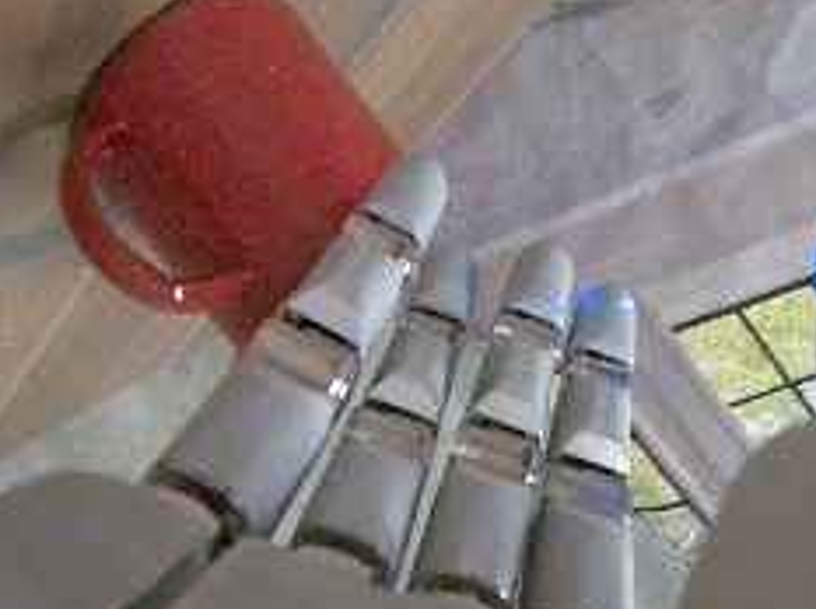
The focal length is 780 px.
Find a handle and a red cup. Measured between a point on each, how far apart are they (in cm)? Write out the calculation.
Handle: at (169, 295), depth ≈ 20.2 cm
Red cup: at (232, 148), depth ≈ 20.9 cm
Offset across the image ≈ 4.0 cm
Depth offset = 20.9 − 20.2 = 0.7 cm
Straight-line distance = √(offset across the image² + depth offset²) = √(4.0² + 0.7²) = 4.1 cm
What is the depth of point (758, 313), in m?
0.58
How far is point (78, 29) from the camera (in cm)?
19.2
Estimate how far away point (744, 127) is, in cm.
52.8
